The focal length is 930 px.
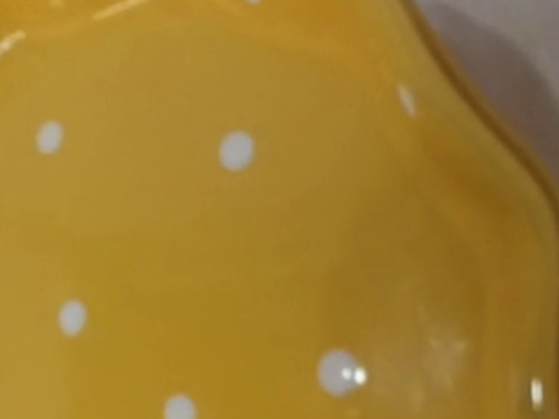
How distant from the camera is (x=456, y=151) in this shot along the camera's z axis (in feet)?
0.45

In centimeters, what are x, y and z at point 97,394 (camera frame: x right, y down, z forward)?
(-3.5, 3.6, 17.5)

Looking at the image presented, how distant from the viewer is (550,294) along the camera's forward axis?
124mm

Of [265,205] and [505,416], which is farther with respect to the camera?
[265,205]

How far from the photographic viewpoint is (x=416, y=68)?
0.455 ft

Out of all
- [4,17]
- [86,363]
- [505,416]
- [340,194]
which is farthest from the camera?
[4,17]

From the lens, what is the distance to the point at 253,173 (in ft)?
0.55

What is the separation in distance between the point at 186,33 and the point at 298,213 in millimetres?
46

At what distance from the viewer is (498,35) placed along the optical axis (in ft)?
0.57

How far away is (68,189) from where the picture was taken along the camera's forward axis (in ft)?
0.62

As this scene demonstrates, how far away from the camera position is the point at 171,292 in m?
0.17

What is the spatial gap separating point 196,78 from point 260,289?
44 millimetres

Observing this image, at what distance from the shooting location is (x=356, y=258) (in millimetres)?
154

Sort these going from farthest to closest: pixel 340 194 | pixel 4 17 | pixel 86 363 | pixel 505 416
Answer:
pixel 4 17 → pixel 86 363 → pixel 340 194 → pixel 505 416

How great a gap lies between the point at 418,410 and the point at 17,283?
0.300ft

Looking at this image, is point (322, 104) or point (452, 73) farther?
point (322, 104)

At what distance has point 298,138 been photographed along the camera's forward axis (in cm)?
16.3

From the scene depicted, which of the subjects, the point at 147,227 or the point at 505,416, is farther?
the point at 147,227

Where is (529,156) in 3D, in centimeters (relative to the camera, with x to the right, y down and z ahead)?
(3.7, -0.8, 13.4)

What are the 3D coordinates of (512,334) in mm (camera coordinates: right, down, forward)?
(33, 18, 130)

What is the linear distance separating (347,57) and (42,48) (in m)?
0.08

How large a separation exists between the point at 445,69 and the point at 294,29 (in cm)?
3.6
